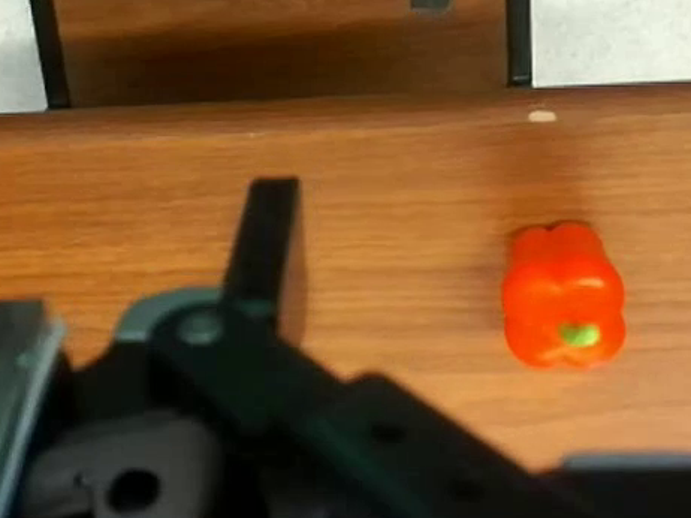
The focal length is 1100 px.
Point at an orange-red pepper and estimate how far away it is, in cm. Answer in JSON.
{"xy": [563, 295], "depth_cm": 42.3}
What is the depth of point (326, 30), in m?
0.69
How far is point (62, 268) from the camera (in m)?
0.47
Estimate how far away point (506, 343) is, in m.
0.48
